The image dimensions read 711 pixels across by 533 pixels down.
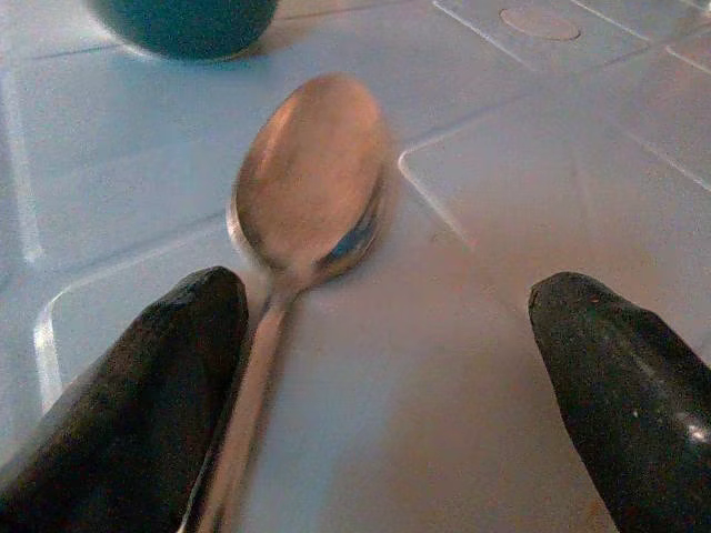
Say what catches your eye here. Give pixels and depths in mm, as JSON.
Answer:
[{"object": "spoon", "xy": [306, 211], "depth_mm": 117}]

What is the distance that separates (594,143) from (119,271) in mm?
171

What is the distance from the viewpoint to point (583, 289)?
0.08m

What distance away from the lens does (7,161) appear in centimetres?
12.9

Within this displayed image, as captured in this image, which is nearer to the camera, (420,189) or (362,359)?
(362,359)

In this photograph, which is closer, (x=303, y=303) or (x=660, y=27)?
(x=303, y=303)

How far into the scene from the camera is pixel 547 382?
10.3cm

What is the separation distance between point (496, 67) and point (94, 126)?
17.1cm

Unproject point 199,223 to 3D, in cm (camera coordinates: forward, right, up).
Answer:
(12.0, -4.2, 1.0)

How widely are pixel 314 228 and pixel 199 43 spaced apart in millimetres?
96

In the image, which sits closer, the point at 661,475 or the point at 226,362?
the point at 661,475

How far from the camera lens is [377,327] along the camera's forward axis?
10.7 cm

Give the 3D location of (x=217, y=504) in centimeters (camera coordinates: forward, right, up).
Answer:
(7.7, -2.4, -4.2)

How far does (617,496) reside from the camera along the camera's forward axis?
0.07 meters

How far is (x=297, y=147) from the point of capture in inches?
4.90

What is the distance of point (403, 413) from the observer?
9.5cm

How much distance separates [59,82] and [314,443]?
156 mm

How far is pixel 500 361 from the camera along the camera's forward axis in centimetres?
10.6
